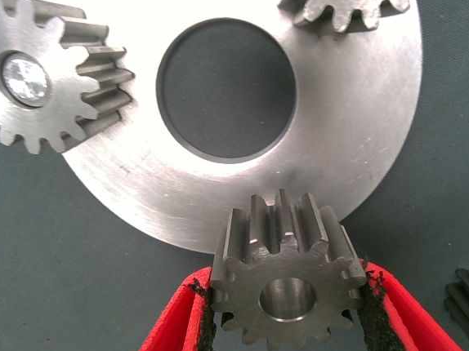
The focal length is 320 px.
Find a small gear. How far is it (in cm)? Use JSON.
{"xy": [302, 242], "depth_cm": 8.0}
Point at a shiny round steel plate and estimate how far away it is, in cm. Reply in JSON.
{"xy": [359, 78], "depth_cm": 10.9}
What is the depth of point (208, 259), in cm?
15.0
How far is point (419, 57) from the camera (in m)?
0.106
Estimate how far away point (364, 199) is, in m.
0.129
